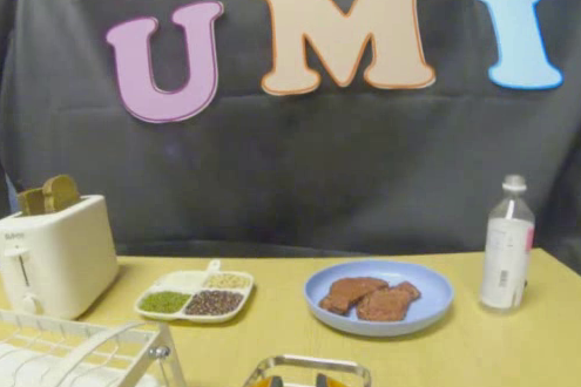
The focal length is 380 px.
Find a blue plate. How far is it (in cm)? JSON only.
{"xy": [427, 283], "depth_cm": 55.2}
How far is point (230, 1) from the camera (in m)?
0.702
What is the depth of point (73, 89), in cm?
78.4
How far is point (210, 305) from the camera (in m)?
0.526
